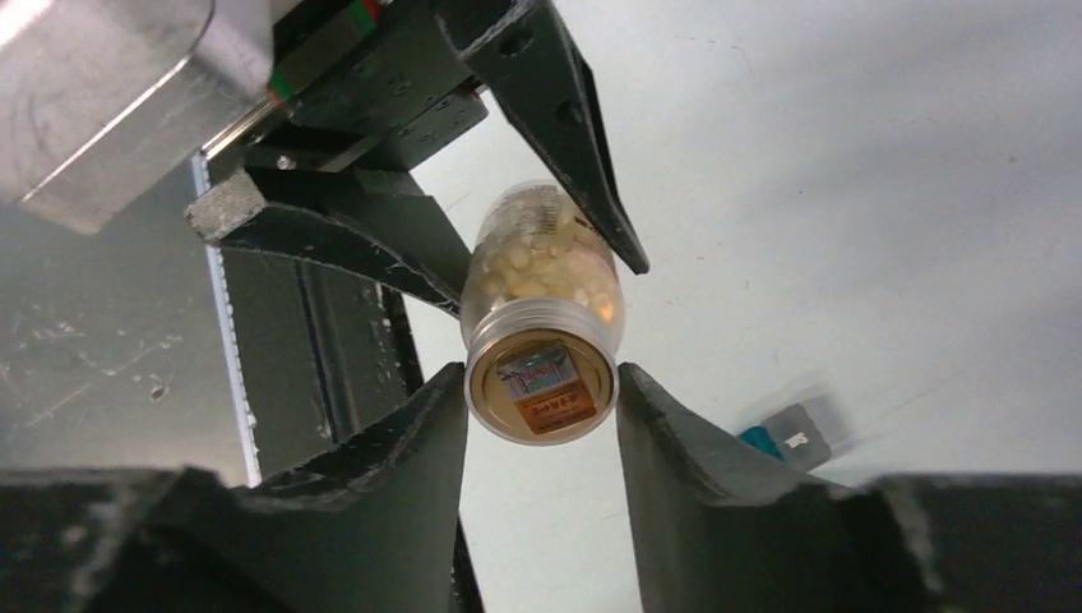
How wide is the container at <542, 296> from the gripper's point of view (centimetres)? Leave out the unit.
4.8
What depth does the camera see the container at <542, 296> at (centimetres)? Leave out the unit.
13.9
